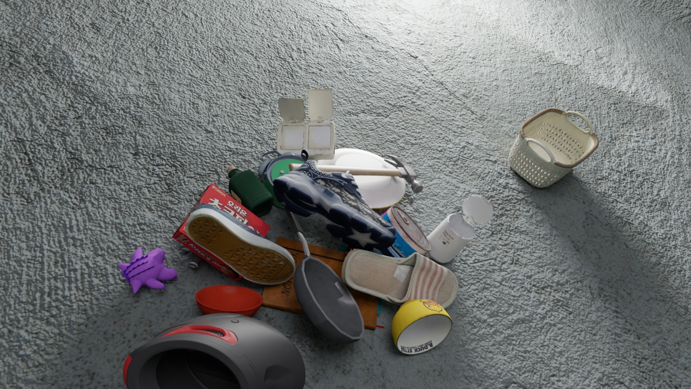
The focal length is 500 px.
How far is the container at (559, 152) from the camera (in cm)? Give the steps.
Opposite edges: (515, 172), (586, 117)
Actual size across the view ≈ 25.3 cm
Apparent size = √((586 - 515)² + (172 - 117)²) = 90 px
Depth = focal length × actual size / apparent size = 500 × 25.3 / 90 = 140.6 cm
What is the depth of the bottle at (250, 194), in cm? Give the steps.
Opposite edges: (227, 168), (270, 211)
Actual size across the view ≈ 13.4 cm
Apparent size = √((270 - 227)² + (211 - 168)²) = 61 px
Depth = focal length × actual size / apparent size = 500 × 13.4 / 61 = 109.8 cm
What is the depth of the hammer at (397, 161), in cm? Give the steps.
Opposite edges: (289, 165), (423, 189)
Actual size across the view ≈ 31.9 cm
Apparent size = √((423 - 289)² + (189 - 165)²) = 136 px
Depth = focal length × actual size / apparent size = 500 × 31.9 / 136 = 117.3 cm
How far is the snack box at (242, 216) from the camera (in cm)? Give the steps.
Opposite edges: (175, 231), (242, 277)
Actual size across the view ≈ 16.3 cm
Apparent size = √((242 - 175)² + (277 - 231)²) = 81 px
Depth = focal length × actual size / apparent size = 500 × 16.3 / 81 = 100.6 cm
